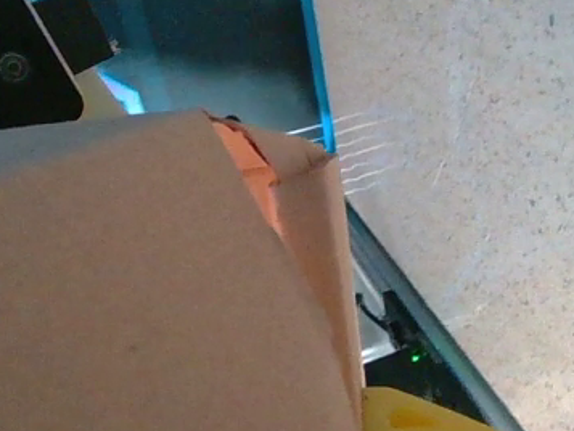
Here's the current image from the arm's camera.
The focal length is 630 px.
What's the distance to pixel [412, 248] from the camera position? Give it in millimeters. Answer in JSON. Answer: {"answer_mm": 566}
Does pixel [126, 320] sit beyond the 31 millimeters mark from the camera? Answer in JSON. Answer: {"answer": true}
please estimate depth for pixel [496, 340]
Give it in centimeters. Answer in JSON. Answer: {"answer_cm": 44}
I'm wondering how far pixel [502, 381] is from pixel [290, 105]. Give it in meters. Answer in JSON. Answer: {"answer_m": 0.45}
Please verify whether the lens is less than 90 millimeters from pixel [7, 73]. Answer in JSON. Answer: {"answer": false}
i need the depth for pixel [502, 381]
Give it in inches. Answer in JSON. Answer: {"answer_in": 18}
